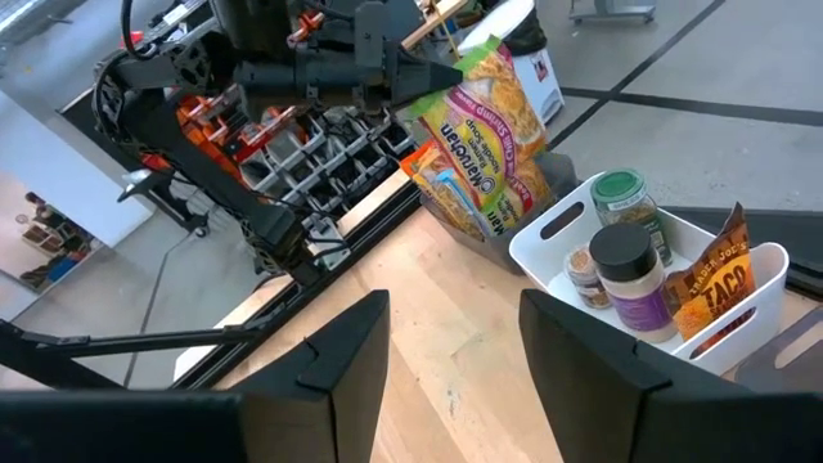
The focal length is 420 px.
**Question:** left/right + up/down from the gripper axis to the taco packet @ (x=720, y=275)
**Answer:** Right by 19.8 centimeters and down by 6.9 centimeters.

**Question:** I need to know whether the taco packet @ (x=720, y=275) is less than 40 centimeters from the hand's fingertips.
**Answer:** Yes.

